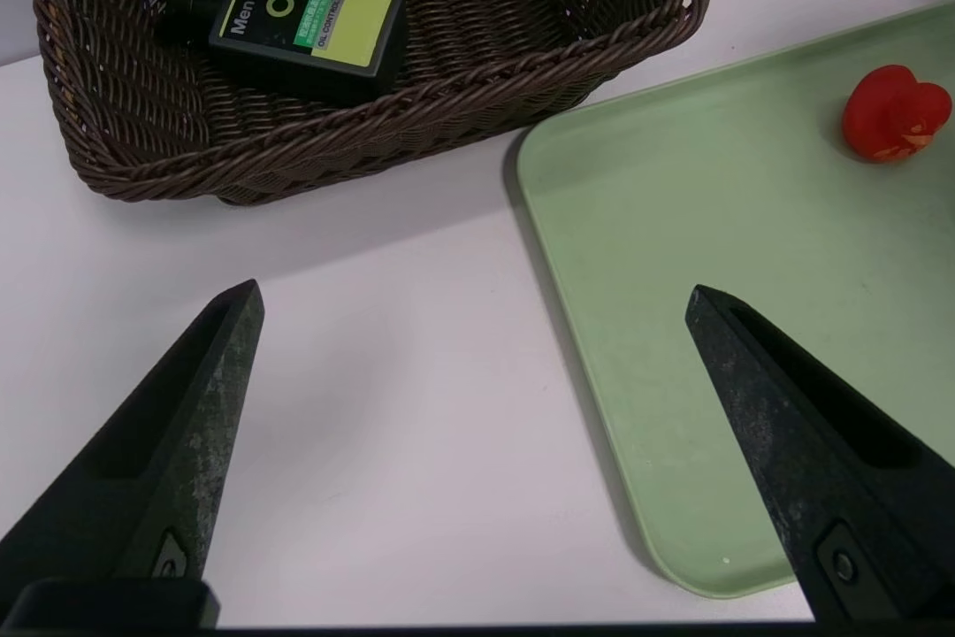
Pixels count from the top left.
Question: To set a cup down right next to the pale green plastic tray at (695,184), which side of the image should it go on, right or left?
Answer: right

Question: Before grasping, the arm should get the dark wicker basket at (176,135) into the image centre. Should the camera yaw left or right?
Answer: left

